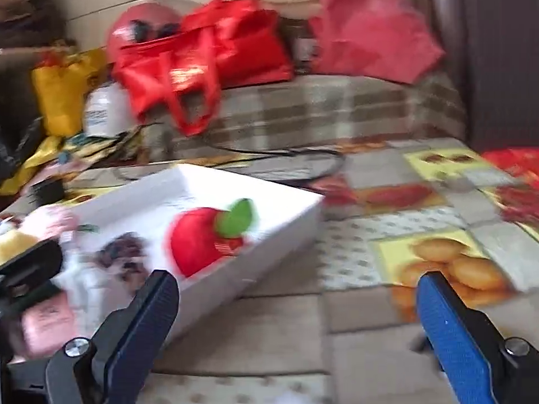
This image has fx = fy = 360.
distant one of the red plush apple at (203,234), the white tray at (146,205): white tray
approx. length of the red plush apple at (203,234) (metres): 0.075
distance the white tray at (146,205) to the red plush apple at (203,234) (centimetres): 23.6
